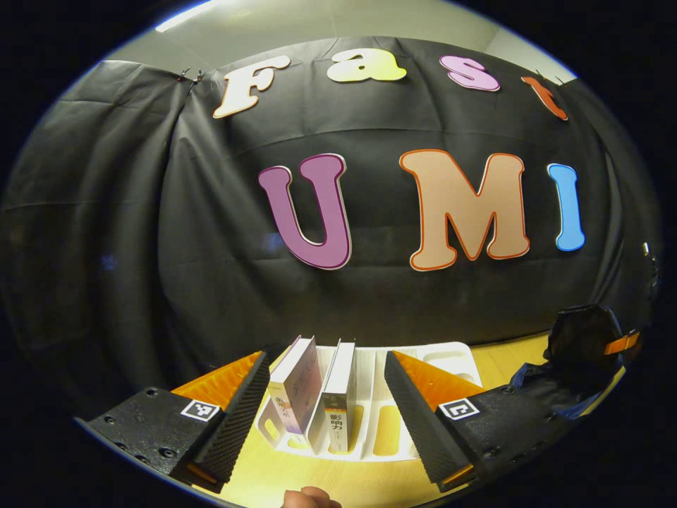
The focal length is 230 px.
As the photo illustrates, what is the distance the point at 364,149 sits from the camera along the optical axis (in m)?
0.506

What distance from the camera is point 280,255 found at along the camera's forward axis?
631 millimetres

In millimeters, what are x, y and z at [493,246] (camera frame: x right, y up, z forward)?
(382, 23, 462)

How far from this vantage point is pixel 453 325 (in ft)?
1.812

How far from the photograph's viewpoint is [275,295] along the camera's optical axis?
2.198 ft

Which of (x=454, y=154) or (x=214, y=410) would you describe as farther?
(x=454, y=154)

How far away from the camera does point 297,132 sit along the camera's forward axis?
1.769ft

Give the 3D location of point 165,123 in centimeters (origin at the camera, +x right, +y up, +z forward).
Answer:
(-62.6, 55.6, 50.7)

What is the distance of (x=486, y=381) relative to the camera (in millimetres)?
411

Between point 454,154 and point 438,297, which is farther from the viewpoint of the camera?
point 438,297

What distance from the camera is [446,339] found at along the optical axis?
22.48 inches

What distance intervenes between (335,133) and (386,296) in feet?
1.667

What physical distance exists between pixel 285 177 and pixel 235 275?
1.212 feet

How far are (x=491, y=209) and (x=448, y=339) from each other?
16.81 inches

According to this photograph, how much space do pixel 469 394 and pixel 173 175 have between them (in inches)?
32.49

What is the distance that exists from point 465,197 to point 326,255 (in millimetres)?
374

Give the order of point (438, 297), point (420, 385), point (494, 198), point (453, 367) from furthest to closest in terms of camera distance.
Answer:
point (438, 297) → point (494, 198) → point (453, 367) → point (420, 385)

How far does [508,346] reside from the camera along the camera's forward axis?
52.4 centimetres

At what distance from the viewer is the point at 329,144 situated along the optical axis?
0.525 metres

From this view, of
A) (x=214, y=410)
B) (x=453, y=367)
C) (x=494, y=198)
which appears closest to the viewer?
(x=214, y=410)

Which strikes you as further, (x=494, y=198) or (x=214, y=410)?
(x=494, y=198)

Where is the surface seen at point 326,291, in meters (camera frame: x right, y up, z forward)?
(-0.034, -0.121, 0.627)

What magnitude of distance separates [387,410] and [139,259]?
0.775 meters
